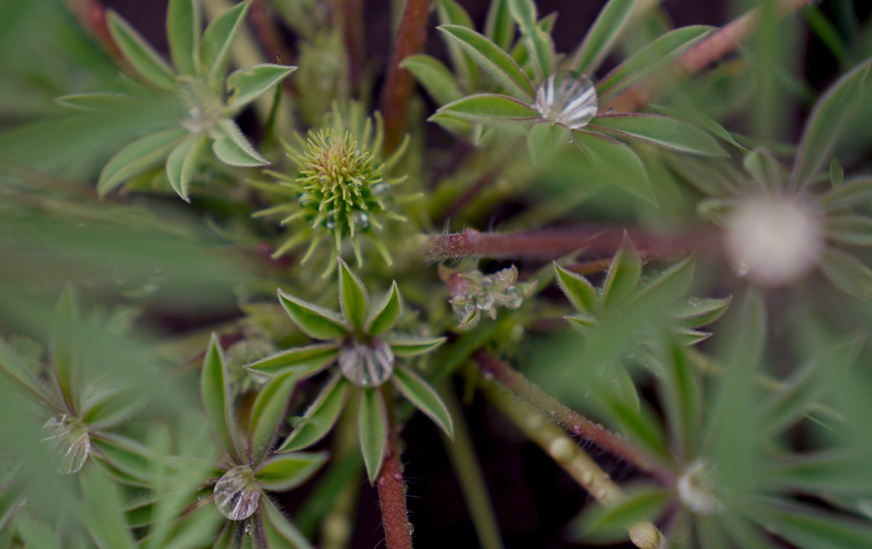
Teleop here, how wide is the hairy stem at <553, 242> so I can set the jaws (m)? 0.004
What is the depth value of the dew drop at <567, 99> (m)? 0.103
